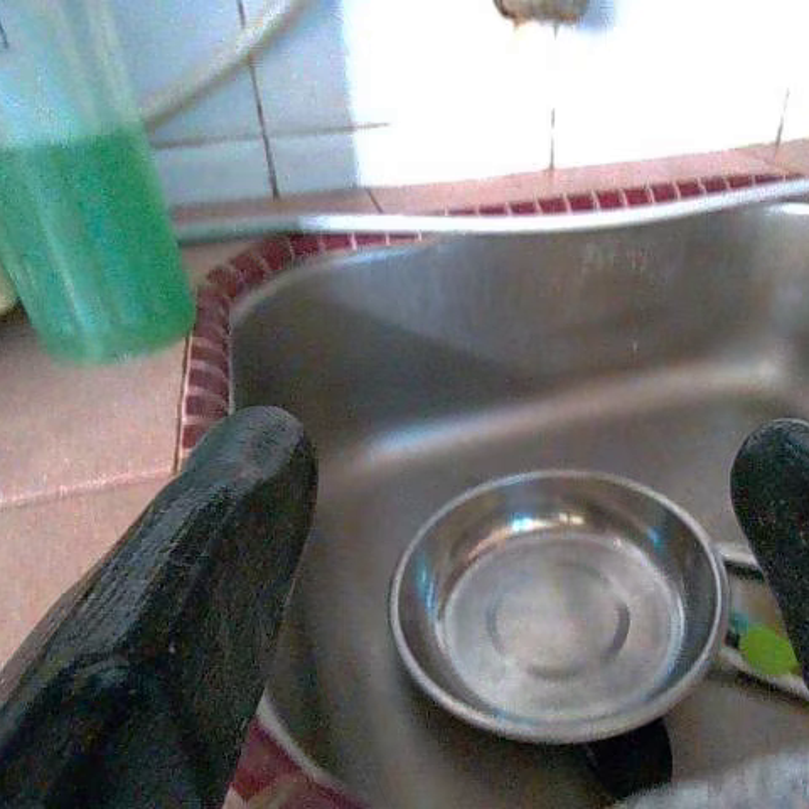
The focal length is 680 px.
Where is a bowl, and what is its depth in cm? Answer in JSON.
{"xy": [558, 602], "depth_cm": 36.0}
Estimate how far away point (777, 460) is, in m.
0.09
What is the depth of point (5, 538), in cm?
18.7
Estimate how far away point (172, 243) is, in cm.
26.8
